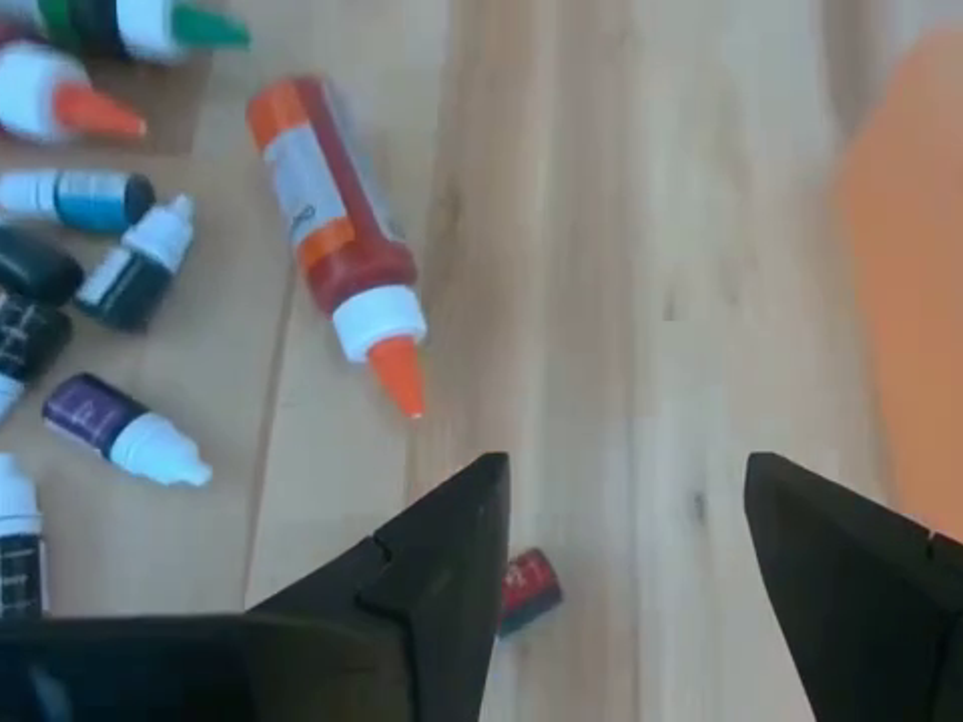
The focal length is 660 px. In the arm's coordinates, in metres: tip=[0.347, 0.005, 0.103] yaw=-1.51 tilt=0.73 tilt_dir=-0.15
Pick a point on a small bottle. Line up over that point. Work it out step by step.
Small bottle: at (95, 412)
Where the gripper would land: (535, 540)
Gap right in the picture ≈ -0.133 m
Gap up in the picture ≈ 0.031 m
Picture right, in the arm's axes = (cos(yaw), sin(yaw)) = (cos(-1.51), sin(-1.51)) = (0.061, -0.998)
Picture up, in the arm's axes = (-sin(yaw), cos(yaw)) = (0.998, 0.061)
Move = gap right × picture right + gap up × picture up = -0.133 × (0.061, -0.998) + 0.031 × (0.998, 0.061) = (0.023, 0.135) m
New position = tip + move = (0.347, 0.005) + (0.023, 0.135) = (0.370, 0.140) m
Distance to move = √(0.023² + 0.135²) = 0.137 m
Lined up to begin with (within 0.02 m)? 0.137 ≥ 0.02, so no
